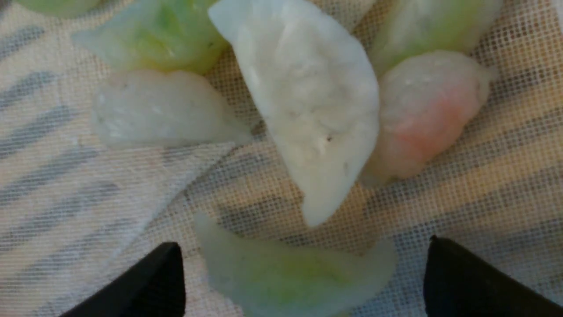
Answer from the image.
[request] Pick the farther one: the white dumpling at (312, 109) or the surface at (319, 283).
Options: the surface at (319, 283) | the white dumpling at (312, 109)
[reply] the surface at (319, 283)
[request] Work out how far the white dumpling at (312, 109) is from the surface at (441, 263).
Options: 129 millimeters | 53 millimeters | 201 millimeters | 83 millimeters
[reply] 53 millimeters
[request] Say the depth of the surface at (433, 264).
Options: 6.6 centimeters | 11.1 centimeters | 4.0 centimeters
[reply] 11.1 centimeters
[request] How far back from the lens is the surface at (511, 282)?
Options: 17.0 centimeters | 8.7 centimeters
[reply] 8.7 centimeters
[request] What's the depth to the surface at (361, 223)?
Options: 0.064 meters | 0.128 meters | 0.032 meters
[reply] 0.128 meters
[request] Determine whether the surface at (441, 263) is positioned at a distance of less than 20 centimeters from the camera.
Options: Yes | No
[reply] Yes
